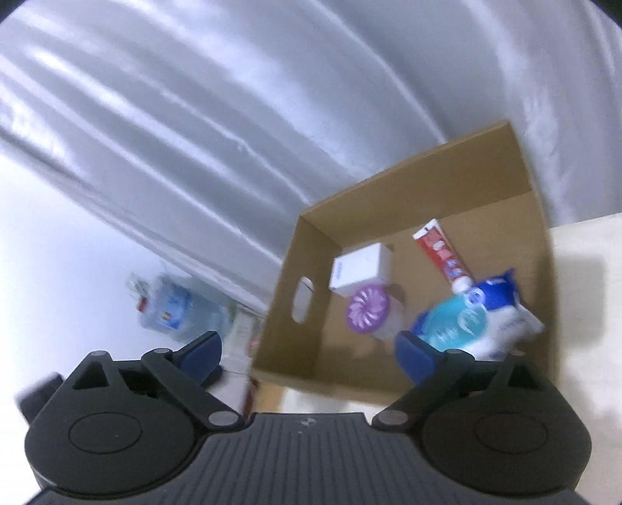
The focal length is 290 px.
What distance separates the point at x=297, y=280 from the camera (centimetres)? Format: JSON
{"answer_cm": 45.3}
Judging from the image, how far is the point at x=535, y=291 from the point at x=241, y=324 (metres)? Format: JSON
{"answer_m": 1.208}
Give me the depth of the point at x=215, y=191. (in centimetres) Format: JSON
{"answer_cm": 62.8}
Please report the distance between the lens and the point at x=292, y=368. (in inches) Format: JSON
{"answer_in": 16.4}
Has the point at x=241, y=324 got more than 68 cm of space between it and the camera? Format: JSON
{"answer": true}
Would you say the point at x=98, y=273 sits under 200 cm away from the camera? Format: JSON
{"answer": true}
